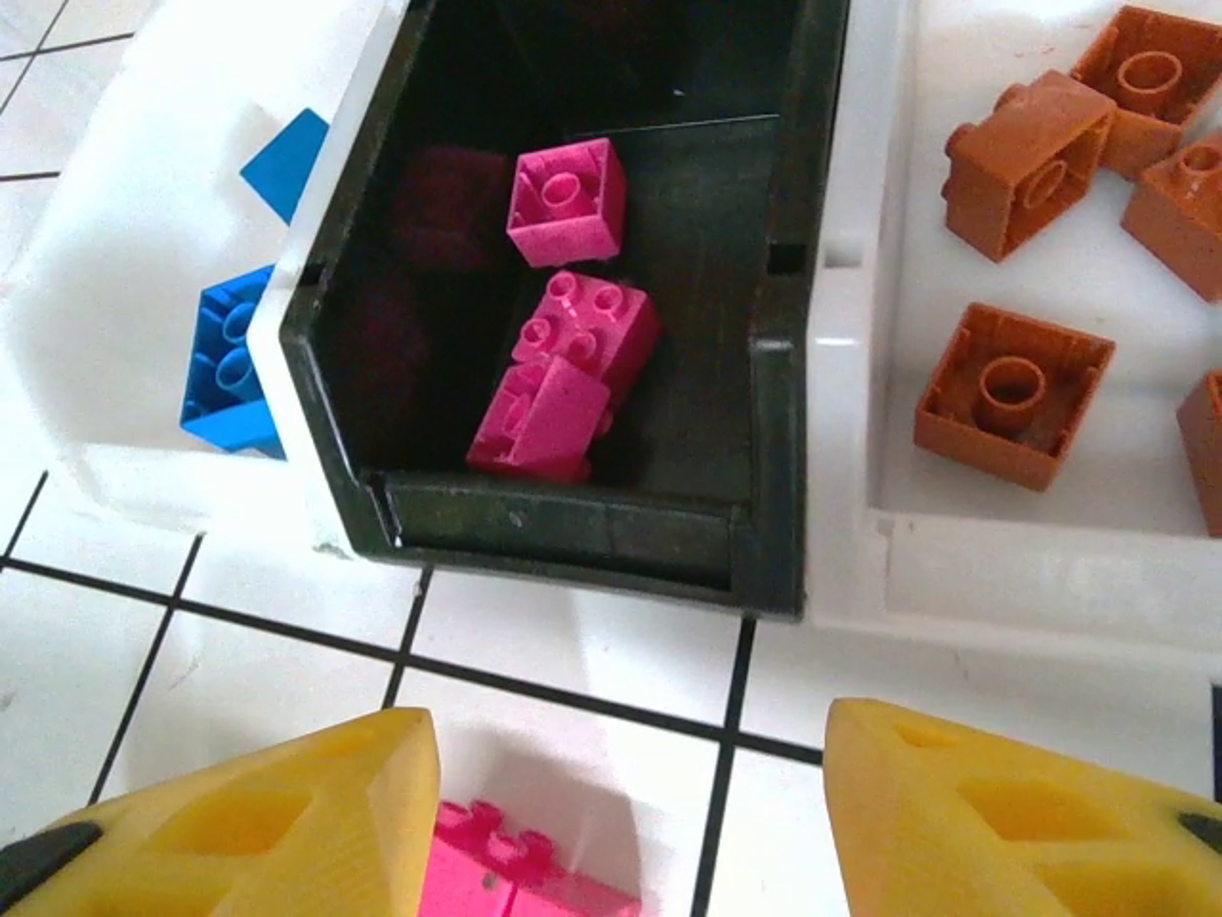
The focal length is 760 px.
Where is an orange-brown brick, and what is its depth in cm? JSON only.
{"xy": [1003, 405], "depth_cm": 16.6}
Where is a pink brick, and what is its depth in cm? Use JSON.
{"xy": [569, 190], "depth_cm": 24.1}
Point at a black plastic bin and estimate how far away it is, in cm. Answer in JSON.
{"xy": [711, 94], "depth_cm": 24.4}
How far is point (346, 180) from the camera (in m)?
0.19
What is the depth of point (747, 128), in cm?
24.7
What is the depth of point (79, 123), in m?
0.42
